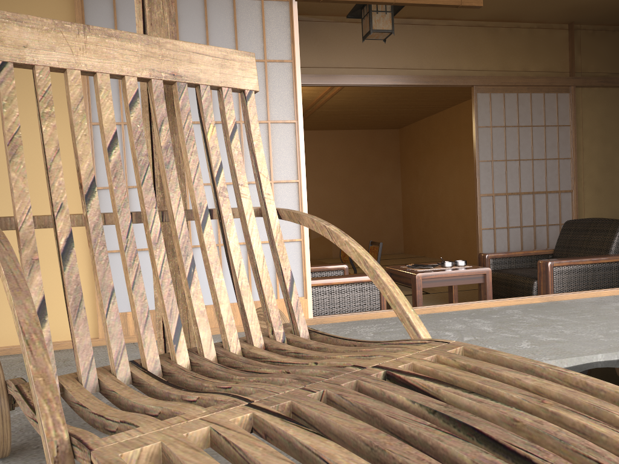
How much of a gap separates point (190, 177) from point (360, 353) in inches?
21.6

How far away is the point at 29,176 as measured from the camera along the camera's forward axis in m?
2.35

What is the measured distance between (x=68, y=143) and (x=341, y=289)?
1655mm

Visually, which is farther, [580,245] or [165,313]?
[580,245]

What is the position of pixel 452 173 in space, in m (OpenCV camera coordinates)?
(2.33, -1.12, 8.73)

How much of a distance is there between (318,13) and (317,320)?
2.75 m

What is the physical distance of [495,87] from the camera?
4.65 meters

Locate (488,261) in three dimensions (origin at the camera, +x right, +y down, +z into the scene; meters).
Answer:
(1.42, 0.15, 4.23)

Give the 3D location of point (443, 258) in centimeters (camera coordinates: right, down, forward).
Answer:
(231, 28, 919)

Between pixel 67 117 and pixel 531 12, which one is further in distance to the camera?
pixel 531 12

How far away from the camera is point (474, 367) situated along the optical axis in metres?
0.81

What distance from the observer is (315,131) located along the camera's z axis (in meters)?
10.4

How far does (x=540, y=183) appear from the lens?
5324mm

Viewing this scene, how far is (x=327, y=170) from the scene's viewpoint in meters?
10.4

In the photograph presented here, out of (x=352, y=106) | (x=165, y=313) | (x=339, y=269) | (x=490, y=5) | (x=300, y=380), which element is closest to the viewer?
(x=300, y=380)

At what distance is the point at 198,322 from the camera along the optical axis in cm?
109

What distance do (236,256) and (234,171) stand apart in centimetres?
21

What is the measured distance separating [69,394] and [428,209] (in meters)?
9.18

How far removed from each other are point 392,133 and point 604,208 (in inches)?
240

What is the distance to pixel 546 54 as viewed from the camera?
15.7 ft

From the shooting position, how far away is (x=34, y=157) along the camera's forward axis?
2.35m

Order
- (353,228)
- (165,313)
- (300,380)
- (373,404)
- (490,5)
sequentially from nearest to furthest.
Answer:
(373,404), (300,380), (165,313), (490,5), (353,228)

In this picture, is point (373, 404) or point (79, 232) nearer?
point (373, 404)
